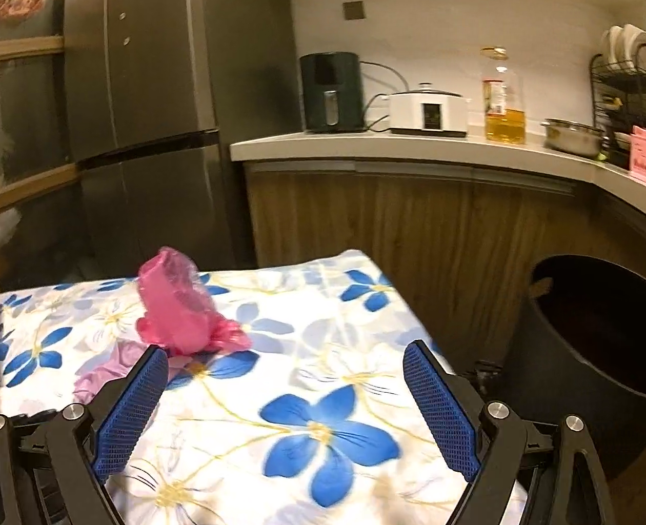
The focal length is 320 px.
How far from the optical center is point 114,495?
0.403ft

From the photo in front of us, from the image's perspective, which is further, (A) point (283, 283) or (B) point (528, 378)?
(A) point (283, 283)

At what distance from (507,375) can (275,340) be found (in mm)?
226

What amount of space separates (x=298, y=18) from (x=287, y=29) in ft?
0.392

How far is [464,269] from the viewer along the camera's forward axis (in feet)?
2.501

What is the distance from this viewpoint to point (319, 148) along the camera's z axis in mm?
737

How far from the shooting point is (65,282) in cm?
101.0

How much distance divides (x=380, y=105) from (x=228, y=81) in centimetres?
57.1

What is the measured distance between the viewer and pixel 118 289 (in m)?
0.378

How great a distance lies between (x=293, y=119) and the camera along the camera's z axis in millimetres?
1156

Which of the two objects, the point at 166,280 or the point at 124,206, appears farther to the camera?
the point at 124,206

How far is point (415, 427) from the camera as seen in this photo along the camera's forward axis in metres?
0.200

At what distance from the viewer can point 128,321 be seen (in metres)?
0.298

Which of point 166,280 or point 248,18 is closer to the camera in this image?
point 166,280

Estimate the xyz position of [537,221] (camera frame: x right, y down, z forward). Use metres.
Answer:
(0.543, -0.100, 0.644)

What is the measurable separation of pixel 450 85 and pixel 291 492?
130.2 centimetres

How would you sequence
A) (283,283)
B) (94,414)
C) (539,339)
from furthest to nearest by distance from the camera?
(283,283), (539,339), (94,414)

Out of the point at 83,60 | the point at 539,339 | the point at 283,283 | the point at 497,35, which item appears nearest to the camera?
the point at 539,339

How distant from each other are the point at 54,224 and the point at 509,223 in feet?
5.199

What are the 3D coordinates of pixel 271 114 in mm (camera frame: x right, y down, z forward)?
(-167, -516, 993)

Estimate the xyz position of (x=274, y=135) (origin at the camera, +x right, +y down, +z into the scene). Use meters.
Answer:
(-0.161, -0.444, 1.020)

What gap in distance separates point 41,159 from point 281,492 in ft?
4.647

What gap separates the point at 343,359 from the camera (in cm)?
27.6
